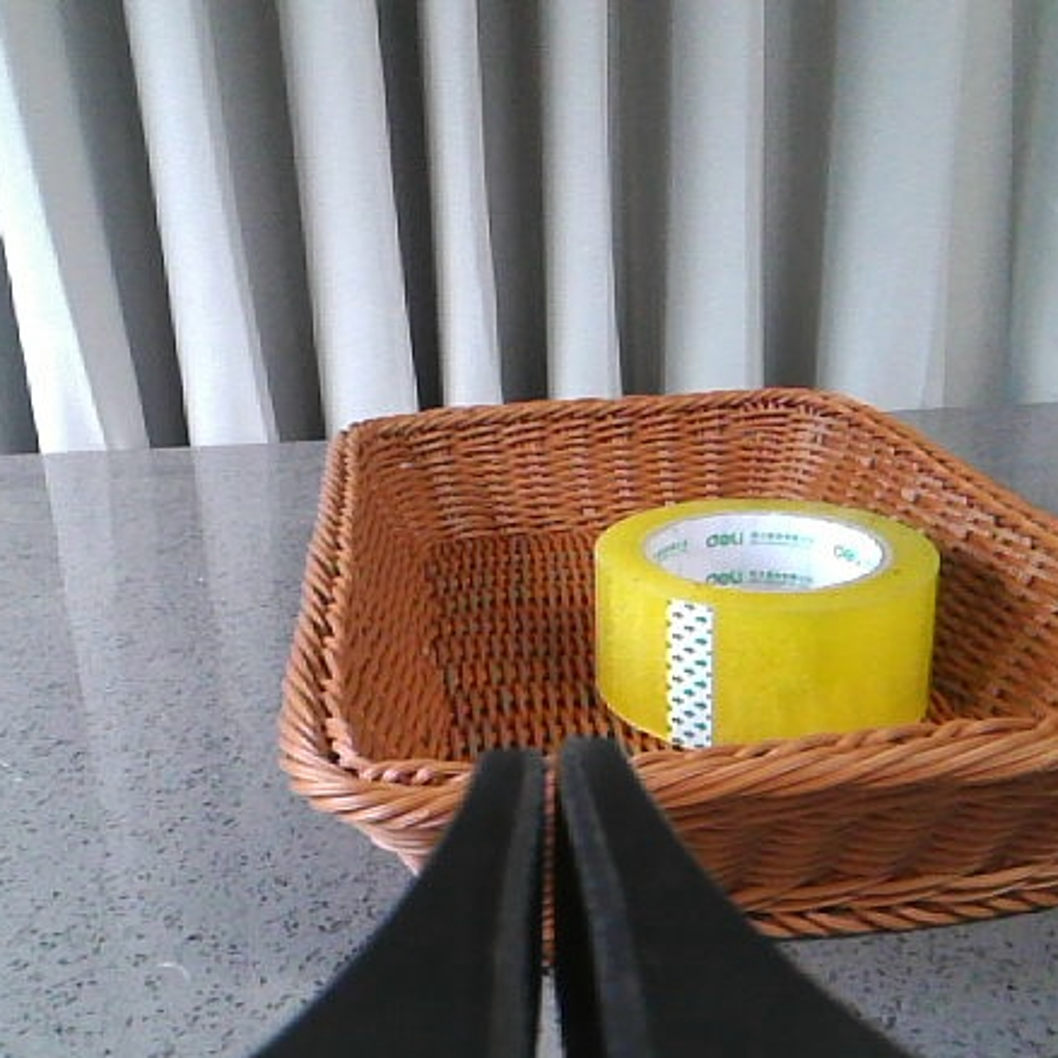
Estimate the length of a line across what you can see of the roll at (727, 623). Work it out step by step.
Real size: about 10.4 cm
Opposite edges: (595, 626), (932, 619)
Size in the image = sqrt((932 - 595)^2 + (626 - 619)^2) = 337 px
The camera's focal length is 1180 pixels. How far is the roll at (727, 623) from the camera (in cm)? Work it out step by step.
Distance = focal length * real size / size in the image = 1180 * 10.4 / 337 = 36.4 cm
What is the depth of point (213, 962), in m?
0.292
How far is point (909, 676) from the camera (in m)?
0.356
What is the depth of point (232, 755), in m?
0.386
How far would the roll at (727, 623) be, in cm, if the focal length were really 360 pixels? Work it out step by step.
Distance = focal length * real size / size in the image = 360 * 10.4 / 337 = 11.1 cm
